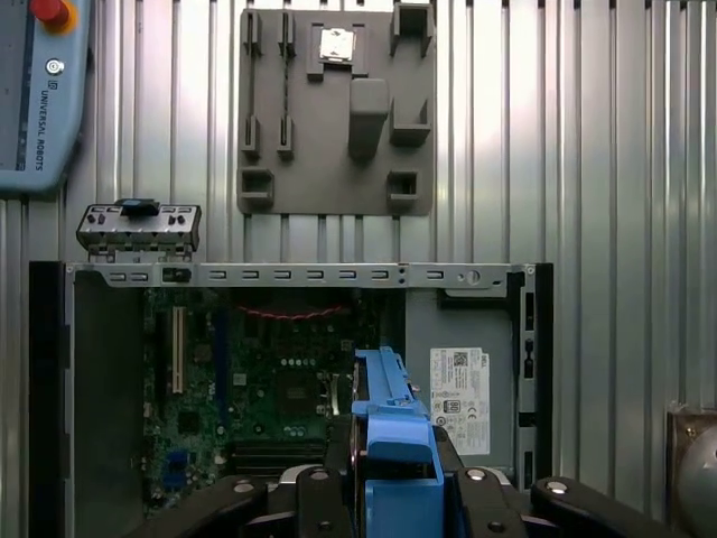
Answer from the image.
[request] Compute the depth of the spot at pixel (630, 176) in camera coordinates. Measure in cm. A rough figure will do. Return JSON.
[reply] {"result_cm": 48}
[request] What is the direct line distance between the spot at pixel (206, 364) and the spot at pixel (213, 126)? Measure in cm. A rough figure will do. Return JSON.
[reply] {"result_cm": 25}
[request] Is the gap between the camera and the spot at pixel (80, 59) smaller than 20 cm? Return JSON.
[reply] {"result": false}
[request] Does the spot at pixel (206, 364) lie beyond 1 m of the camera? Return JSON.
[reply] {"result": false}
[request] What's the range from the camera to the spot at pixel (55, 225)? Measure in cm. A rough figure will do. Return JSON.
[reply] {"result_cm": 46}
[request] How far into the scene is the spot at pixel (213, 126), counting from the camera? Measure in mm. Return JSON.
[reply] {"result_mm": 470}
